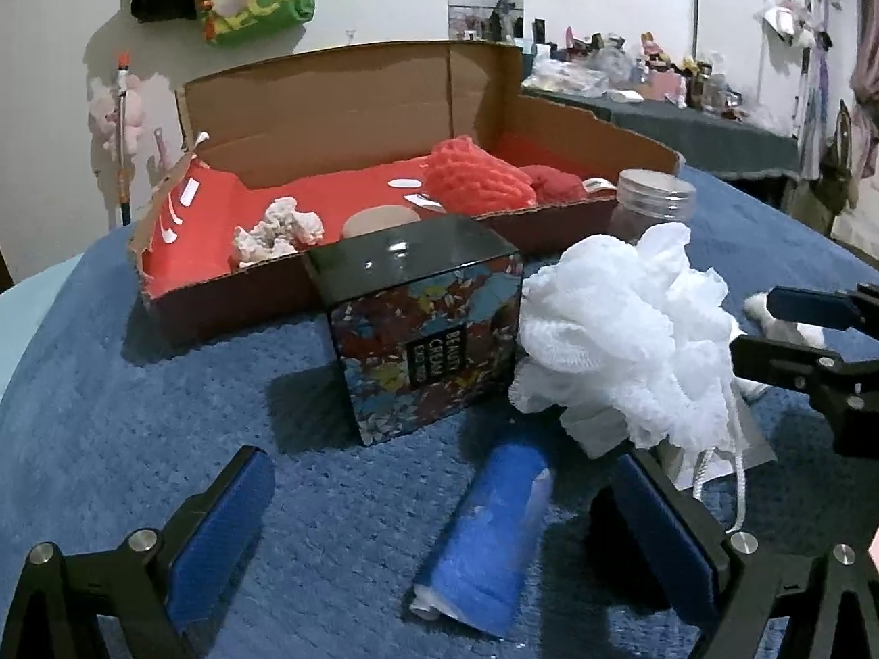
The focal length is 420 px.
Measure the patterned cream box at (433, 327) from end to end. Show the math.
Physical size ≈ 7.4 cm
Endpoints: (403, 224), (459, 411)
Size in pixels = √((459 - 403)² + (411 - 224)²) = 195 px
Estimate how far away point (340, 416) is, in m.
0.16
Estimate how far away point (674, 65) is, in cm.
129.9
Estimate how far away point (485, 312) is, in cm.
14.1
